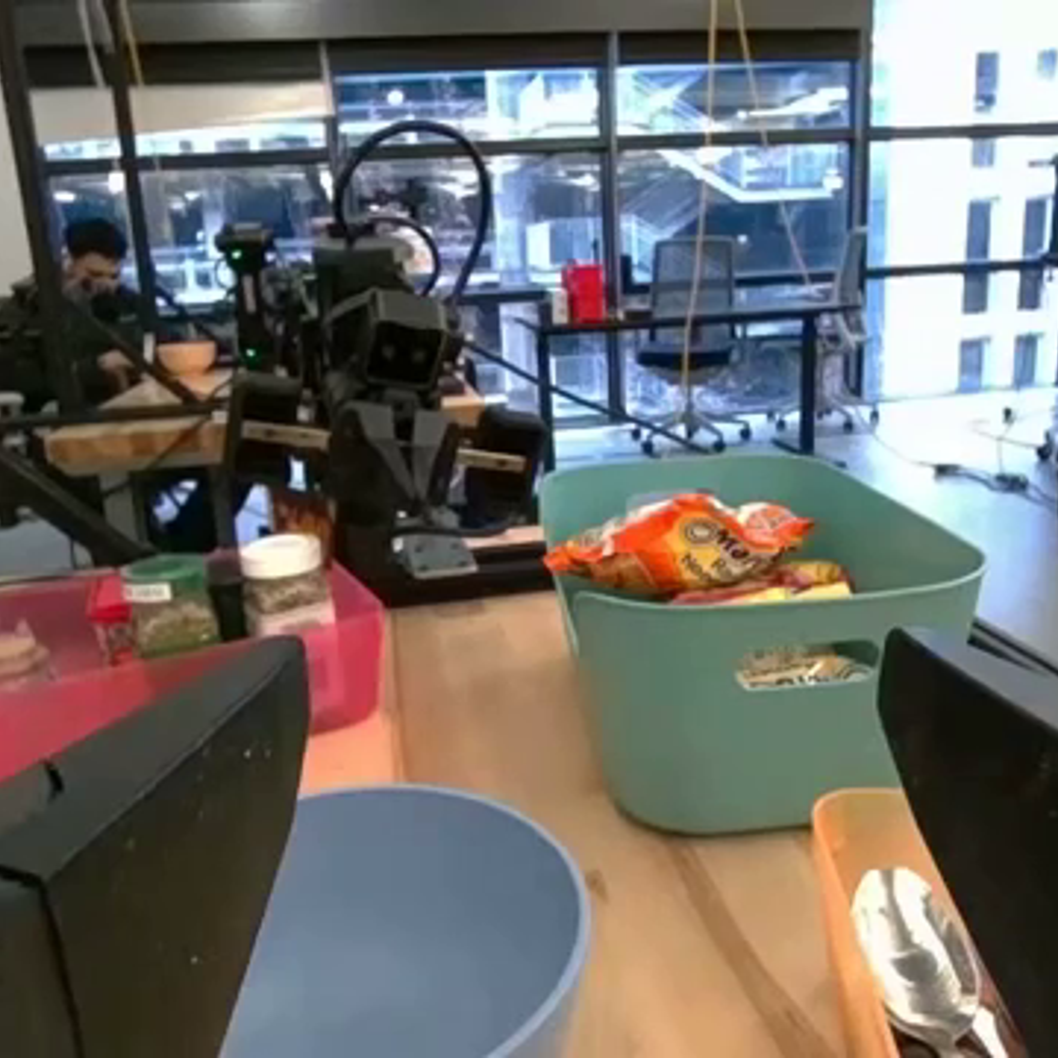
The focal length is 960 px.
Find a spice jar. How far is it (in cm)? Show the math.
Location: (280, 559)
Edge pixels: (244, 592), (325, 575)
Size in pixels = √((325 − 244)² + (592 − 575)²) = 83 px
Actual size ≈ 4.5 cm
Depth = focal length × actual size / size in pixels = 960 × 4.5 / 83 = 52.0 cm
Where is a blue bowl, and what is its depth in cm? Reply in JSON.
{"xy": [424, 938], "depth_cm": 34.2}
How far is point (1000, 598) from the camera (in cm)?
295.6
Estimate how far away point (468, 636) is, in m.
0.68
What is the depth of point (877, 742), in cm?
41.4
